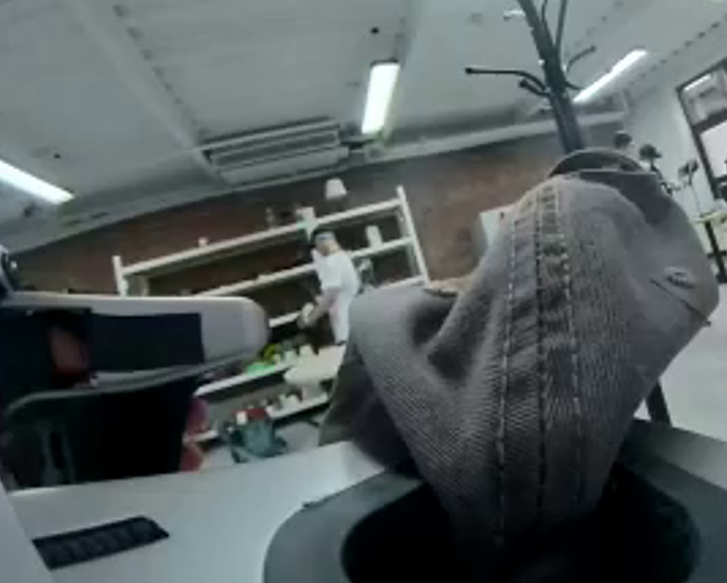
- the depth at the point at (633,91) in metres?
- 4.08 meters
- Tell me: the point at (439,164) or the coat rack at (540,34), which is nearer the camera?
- The coat rack at (540,34)
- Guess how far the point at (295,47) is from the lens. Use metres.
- 2.85 meters
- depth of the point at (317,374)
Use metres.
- 2.02 meters
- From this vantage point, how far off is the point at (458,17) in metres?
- 2.69 meters
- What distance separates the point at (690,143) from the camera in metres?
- 3.69 meters
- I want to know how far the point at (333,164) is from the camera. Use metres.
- 4.80 meters
